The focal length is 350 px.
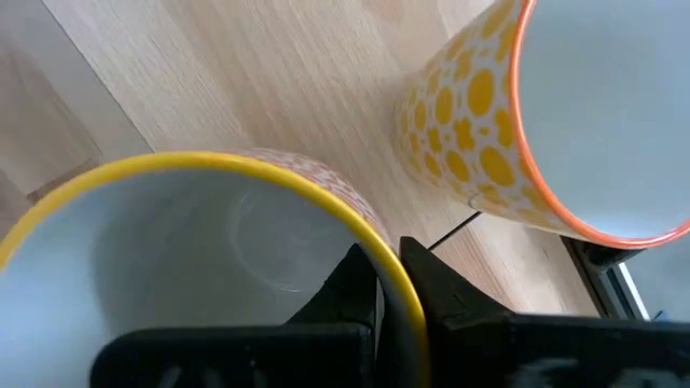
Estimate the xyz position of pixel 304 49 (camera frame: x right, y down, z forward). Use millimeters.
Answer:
(-23, -73, 174)

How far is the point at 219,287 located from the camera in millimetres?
141

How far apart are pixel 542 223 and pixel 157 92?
0.166 meters

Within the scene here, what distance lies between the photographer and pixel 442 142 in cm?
12.2

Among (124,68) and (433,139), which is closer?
(433,139)

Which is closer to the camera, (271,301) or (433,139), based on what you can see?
(433,139)

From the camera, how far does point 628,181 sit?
0.346 feet

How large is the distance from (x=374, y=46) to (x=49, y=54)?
172 mm

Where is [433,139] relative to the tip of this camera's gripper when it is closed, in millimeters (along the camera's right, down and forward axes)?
(20, -39, 20)

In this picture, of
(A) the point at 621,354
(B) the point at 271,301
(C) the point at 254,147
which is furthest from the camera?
(C) the point at 254,147

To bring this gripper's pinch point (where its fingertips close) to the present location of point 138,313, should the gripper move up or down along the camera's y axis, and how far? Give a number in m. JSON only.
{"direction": "down", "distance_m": 0.019}

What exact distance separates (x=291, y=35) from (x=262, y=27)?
0.014m

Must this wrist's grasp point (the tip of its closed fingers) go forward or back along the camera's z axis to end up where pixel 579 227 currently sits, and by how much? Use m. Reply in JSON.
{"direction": "back", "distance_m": 0.020}

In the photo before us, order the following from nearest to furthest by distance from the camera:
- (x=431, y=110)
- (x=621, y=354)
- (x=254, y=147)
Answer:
(x=621, y=354), (x=431, y=110), (x=254, y=147)

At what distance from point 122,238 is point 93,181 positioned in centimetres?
4.3

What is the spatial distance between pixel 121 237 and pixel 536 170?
0.113 metres

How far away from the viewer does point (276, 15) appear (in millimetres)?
170

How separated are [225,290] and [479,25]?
133 millimetres

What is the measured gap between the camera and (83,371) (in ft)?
0.292

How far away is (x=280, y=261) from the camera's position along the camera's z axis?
0.160 m

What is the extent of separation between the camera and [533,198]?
91mm

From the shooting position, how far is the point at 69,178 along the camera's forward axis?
0.620 ft

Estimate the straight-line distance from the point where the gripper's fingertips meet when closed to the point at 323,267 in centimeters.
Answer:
6.0

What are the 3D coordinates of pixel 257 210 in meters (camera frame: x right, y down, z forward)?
(-0.042, 0.007, 0.156)

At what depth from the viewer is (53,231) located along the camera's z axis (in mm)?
73

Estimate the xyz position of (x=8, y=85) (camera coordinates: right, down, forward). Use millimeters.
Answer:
(-178, -57, 180)
